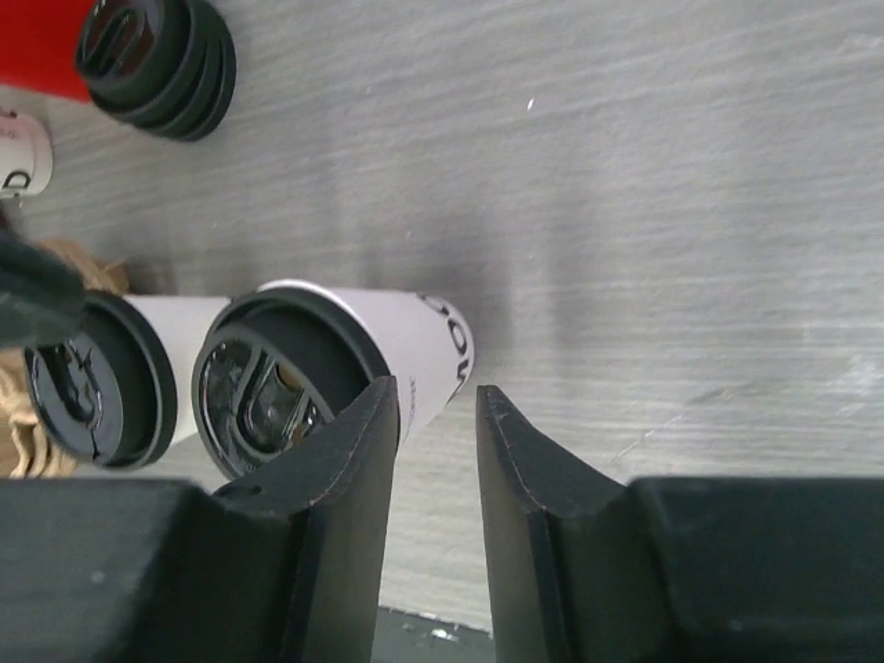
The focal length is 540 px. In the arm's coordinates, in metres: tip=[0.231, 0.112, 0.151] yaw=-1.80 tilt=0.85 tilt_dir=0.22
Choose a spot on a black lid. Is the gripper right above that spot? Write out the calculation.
Black lid: at (102, 386)
Where the gripper would land: (558, 336)
Gap right in the image ≈ -0.172 m
Gap up in the image ≈ -0.020 m
Image right, in the arm's axes = (cos(yaw), sin(yaw)) = (cos(-1.80), sin(-1.80)) = (-0.227, -0.974)
Image up, in the arm's axes = (-sin(yaw), cos(yaw)) = (0.974, -0.227)
Move = gap right · image right + gap up · image up = -0.172 · (-0.227, -0.974) + (-0.020) · (0.974, -0.227) = (0.020, 0.172) m
Goal = tip + move = (0.231, 0.112) + (0.020, 0.172) = (0.251, 0.284) m
Length of the move = √(0.020² + 0.172²) = 0.173 m
Lined up (within 0.02 m)? 0.173 ≥ 0.02, so no
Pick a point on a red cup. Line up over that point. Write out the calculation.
Red cup: at (37, 28)
Where the gripper would land: (558, 336)
Gap right in the image ≈ -0.301 m
Gap up in the image ≈ 0.171 m
Image right, in the arm's axes = (cos(yaw), sin(yaw)) = (cos(-1.80), sin(-1.80)) = (-0.227, -0.974)
Image up, in the arm's axes = (-sin(yaw), cos(yaw)) = (0.974, -0.227)
Move = gap right · image right + gap up · image up = -0.301 · (-0.227, -0.974) + 0.171 · (0.974, -0.227) = (0.235, 0.254) m
Goal = tip + move = (0.231, 0.112) + (0.235, 0.254) = (0.466, 0.366) m
Length of the move = √(0.235² + 0.254²) = 0.346 m
Lined up already (within 0.02 m)? 0.346 ≥ 0.02, so no
